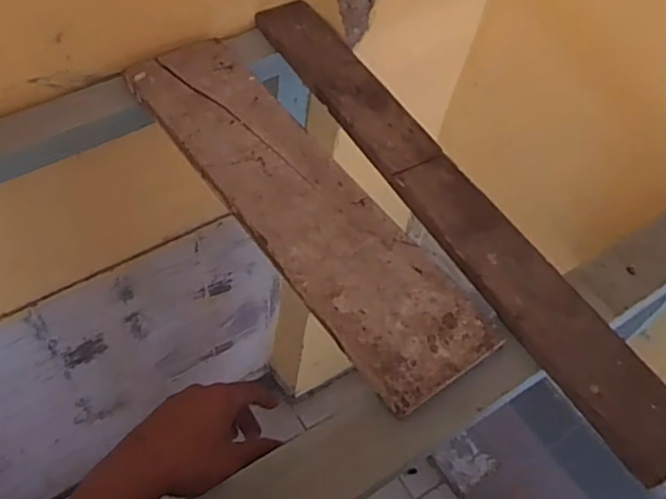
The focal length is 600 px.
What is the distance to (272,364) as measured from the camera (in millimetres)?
1534

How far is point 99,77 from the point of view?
2.238 ft

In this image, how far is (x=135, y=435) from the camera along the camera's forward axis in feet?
1.423

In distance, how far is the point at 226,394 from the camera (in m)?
0.472

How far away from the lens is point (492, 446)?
133.1cm

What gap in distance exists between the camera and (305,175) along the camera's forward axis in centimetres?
60.3

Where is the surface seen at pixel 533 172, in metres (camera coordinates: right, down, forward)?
(0.284, -0.110, 0.869)

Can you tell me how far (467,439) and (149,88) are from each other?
3.644 ft

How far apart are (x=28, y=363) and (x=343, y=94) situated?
74.1 centimetres

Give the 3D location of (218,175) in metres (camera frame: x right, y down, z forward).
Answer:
(-0.113, -0.073, 0.583)

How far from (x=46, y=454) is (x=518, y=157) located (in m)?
1.106

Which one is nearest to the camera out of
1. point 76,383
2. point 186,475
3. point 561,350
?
point 186,475

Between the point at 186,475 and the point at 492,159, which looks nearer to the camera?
the point at 186,475

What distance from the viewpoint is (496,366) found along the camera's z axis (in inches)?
20.71

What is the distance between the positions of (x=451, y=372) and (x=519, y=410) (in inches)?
30.04

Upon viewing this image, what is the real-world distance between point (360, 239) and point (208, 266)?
22.89 inches

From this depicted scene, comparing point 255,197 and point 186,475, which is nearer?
point 186,475

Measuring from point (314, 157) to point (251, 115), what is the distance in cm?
8.8

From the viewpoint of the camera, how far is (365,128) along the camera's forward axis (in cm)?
65.5

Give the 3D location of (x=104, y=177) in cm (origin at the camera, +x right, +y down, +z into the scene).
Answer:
(-38.1, -12.1, 97.3)

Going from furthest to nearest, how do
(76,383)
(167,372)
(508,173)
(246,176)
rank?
(167,372)
(76,383)
(508,173)
(246,176)

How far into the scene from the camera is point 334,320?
0.510m

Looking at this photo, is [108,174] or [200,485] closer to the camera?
[200,485]
